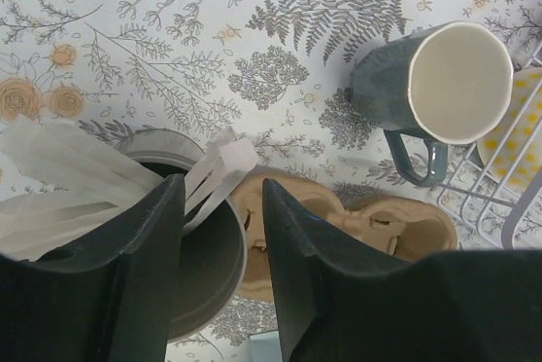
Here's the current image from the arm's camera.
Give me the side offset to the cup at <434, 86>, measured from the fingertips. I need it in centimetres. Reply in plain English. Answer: With respect to the gripper tips, the lateral displacement of the cup at <434, 86> is 15.2 centimetres to the right.
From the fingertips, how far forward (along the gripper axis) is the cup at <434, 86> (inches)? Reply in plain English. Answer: The approach-axis offset between the TCP and the cup at <434, 86> is 4.9 inches.
